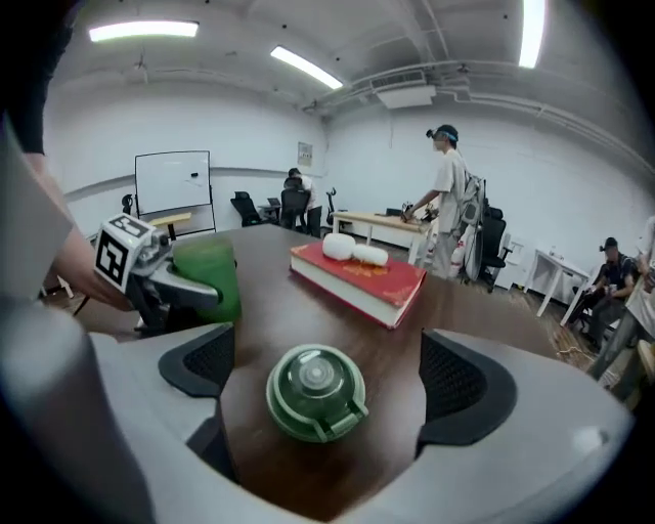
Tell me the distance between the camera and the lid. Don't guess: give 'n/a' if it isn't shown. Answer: 0.10 m.
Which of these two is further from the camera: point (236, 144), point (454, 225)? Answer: Point (236, 144).
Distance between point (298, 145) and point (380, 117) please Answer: 1.95 m.
